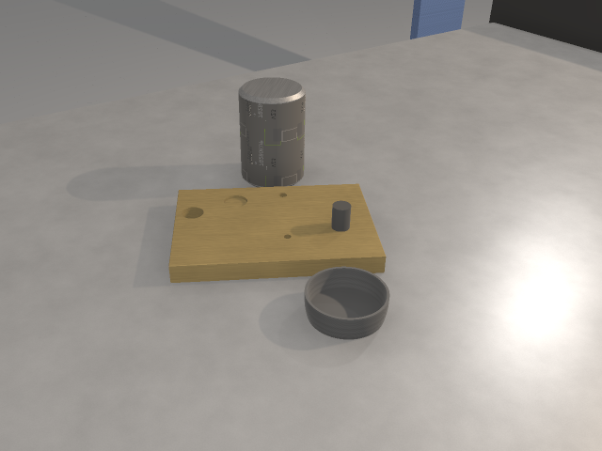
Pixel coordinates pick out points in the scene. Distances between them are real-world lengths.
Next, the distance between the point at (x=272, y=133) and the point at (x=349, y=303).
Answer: Approximately 225 millimetres
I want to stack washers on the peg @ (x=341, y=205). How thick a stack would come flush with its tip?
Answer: Approximately 25 millimetres
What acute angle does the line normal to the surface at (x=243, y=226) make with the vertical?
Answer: Approximately 0 degrees
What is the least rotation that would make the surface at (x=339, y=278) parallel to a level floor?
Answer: Approximately 86 degrees
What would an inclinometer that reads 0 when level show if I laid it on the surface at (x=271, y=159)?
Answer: Approximately 90 degrees
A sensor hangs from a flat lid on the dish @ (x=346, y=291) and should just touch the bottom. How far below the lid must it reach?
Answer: Approximately 21 millimetres
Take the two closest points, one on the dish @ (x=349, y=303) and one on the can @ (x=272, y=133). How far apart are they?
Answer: Approximately 186 millimetres
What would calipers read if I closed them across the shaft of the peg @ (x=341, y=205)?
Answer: Approximately 18 millimetres
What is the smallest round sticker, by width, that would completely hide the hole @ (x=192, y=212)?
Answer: Approximately 23 millimetres
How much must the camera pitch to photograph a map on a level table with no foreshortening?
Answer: Approximately 58 degrees
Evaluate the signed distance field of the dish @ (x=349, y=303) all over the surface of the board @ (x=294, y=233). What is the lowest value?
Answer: Approximately 18 millimetres
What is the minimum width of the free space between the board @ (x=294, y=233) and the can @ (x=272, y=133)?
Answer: Approximately 24 millimetres
